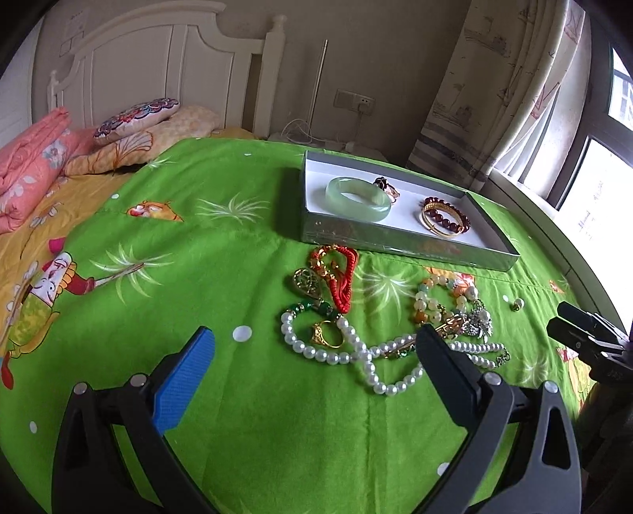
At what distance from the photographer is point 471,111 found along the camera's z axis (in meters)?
0.61

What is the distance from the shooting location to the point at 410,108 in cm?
90.4

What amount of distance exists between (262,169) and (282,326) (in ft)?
0.78

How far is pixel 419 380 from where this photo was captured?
13.8 centimetres

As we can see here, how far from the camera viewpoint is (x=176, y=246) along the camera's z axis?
7.09 inches

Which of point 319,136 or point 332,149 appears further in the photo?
point 319,136

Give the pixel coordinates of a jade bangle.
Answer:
[357,196]

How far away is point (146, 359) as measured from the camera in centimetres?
11.1

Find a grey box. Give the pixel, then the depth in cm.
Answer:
[395,239], 21.5 cm

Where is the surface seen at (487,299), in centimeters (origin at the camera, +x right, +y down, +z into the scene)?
(18.3, 4.2, 21.1)

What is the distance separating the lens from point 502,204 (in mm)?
537

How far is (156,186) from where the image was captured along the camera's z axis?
9.52 inches

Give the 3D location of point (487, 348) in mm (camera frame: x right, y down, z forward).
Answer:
(147, 76, 161)

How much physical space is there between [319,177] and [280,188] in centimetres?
6.6

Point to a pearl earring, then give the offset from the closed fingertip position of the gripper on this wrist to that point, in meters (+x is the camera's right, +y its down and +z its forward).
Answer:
[517,304], offset (0.233, 0.016, 0.075)

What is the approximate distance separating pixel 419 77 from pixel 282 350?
1194 mm

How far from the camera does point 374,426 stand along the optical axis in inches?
4.45

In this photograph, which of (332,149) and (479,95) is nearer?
(479,95)

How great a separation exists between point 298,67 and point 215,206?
938 millimetres

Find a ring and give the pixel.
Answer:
(387, 186)

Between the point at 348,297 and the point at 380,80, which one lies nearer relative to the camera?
the point at 348,297

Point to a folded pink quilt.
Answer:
[27,165]

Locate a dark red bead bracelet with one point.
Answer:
[449,219]
